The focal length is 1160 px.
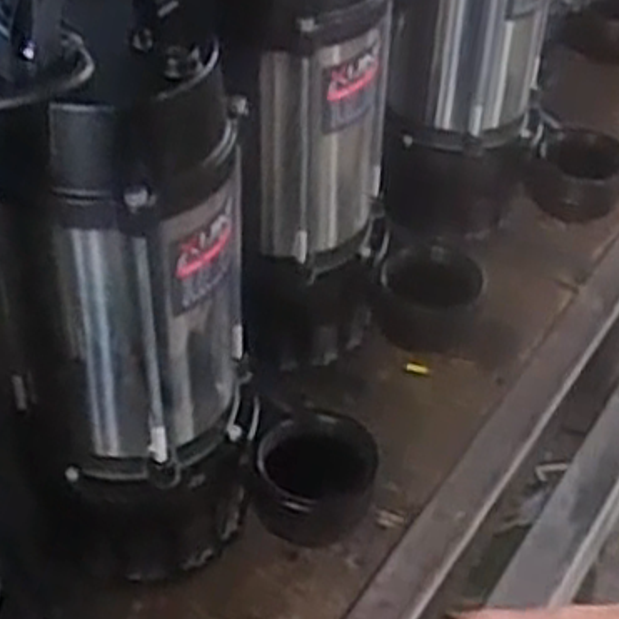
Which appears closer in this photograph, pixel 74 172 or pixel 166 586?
pixel 74 172

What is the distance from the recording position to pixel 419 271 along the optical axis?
796 mm

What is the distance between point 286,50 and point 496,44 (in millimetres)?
279

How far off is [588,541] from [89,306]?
1.198ft

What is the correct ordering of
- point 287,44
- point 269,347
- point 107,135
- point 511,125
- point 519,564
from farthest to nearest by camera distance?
point 511,125, point 269,347, point 519,564, point 287,44, point 107,135

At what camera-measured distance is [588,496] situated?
798 millimetres

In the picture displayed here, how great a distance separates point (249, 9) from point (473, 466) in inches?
13.64

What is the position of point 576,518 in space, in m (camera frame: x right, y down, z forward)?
(0.176, 0.137, 0.787)

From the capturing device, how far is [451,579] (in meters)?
0.78

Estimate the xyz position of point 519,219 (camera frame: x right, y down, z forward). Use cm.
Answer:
(17.4, -7.5, 96.6)

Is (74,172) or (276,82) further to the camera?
(276,82)

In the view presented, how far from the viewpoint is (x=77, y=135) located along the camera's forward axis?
52.5 cm

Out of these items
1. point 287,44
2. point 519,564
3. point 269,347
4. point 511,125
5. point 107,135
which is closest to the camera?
point 107,135

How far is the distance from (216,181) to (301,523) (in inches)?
7.97

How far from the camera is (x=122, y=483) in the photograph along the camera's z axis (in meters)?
0.67

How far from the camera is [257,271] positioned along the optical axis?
0.80 metres

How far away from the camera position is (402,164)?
3.059 ft

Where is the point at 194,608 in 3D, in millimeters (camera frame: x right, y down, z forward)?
(-71, 182, 725)

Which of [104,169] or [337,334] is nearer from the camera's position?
[104,169]

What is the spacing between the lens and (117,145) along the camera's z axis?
534 millimetres

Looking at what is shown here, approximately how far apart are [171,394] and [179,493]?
0.184 ft

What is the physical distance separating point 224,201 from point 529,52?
42.2cm

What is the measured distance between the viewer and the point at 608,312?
985 millimetres
